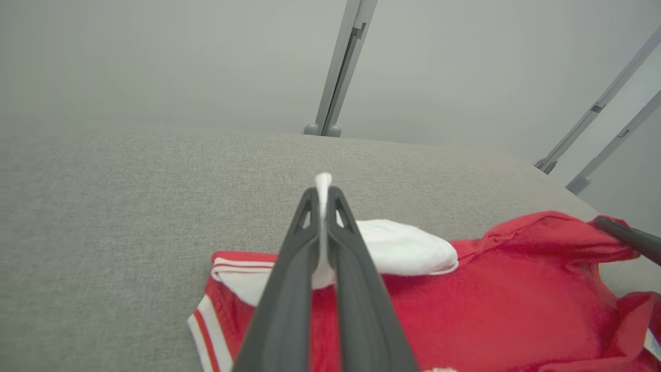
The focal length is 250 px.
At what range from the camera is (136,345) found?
139 mm

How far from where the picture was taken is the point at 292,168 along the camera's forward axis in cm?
30.1

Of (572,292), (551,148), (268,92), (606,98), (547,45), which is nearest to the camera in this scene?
(572,292)

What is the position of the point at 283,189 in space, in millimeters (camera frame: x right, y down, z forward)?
(-49, 10, 265)

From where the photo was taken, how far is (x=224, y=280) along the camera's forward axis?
0.535ft

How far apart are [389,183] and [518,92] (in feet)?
2.546

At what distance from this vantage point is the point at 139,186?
8.85 inches

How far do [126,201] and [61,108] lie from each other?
1.733ft

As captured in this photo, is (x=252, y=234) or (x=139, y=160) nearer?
(x=252, y=234)

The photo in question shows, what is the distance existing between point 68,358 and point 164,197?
12.7cm

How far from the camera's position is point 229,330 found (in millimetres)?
150

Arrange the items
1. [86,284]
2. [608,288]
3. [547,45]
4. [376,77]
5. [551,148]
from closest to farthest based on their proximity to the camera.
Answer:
[86,284], [608,288], [376,77], [547,45], [551,148]

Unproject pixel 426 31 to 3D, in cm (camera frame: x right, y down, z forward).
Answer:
(23.6, -36.3, 60.8)

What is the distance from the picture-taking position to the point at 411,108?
0.752m

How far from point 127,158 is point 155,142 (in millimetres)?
41

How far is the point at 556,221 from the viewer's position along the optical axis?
26.5cm

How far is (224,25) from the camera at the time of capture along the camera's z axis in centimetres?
49.0

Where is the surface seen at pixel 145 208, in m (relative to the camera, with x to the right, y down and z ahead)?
(-0.154, 0.024, 0.207)

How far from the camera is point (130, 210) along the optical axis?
0.666 feet

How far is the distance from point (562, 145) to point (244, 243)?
1.346 m

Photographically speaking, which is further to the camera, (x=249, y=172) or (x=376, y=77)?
(x=376, y=77)

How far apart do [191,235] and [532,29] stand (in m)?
0.936

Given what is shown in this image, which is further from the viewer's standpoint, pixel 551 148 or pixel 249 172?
pixel 551 148
